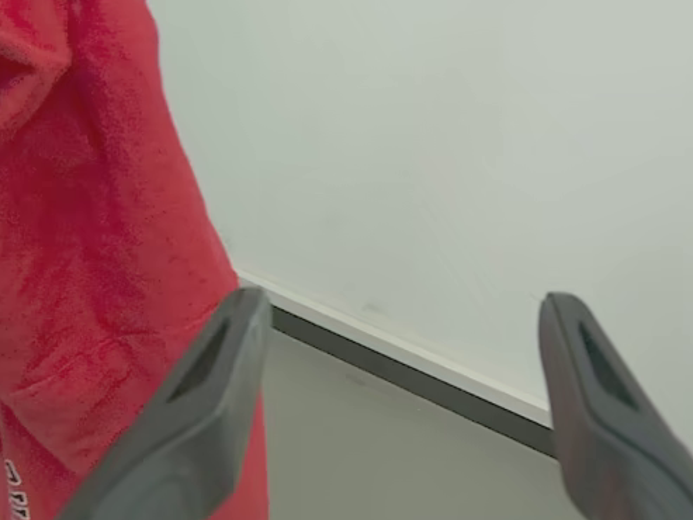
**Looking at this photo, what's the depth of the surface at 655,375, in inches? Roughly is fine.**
~27 in

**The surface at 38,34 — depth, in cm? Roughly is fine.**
~16 cm

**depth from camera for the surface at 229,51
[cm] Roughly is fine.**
~89 cm

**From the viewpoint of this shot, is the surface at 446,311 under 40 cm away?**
no

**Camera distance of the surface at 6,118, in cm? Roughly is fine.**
~16 cm

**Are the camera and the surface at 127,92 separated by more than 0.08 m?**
yes

